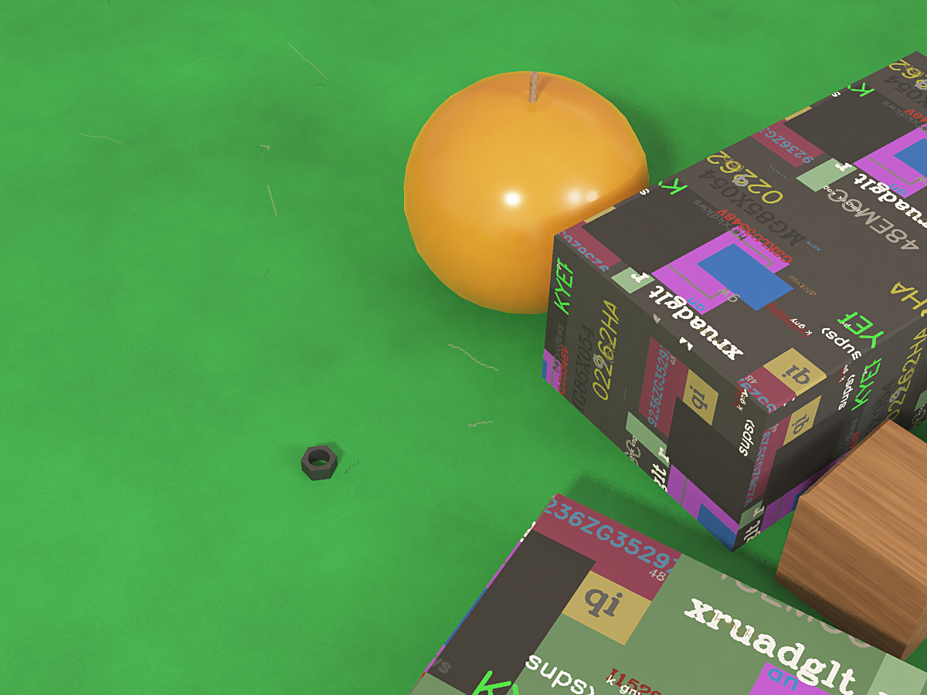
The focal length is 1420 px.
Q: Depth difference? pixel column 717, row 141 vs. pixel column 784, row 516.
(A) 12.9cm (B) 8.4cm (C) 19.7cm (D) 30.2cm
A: A
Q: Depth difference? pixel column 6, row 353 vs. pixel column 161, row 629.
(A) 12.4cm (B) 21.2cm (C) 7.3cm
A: C
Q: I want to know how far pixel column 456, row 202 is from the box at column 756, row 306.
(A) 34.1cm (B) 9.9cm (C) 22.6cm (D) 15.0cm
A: B
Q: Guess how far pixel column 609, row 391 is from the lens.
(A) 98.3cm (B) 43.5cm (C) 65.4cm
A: B
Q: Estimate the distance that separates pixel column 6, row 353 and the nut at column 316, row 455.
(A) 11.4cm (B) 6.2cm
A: A
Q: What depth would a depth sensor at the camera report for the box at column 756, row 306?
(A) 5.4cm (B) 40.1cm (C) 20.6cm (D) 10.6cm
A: B
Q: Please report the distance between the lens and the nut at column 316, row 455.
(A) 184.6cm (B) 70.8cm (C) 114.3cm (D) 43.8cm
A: D
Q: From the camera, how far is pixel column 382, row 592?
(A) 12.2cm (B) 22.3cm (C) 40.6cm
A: C
